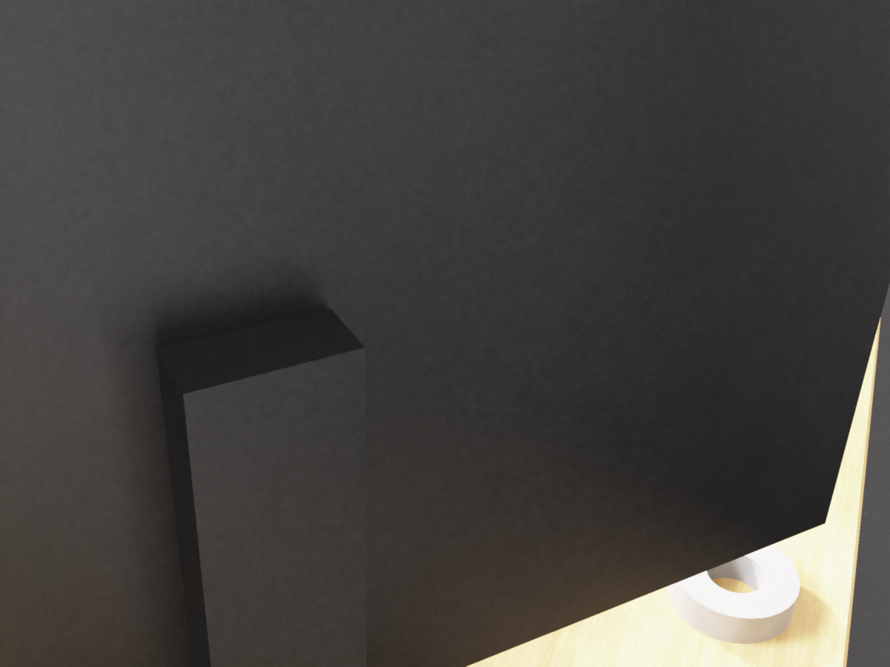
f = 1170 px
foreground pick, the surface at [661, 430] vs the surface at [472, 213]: the surface at [472, 213]
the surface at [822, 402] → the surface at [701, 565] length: 0.093 meters
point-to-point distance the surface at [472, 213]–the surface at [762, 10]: 0.121 meters
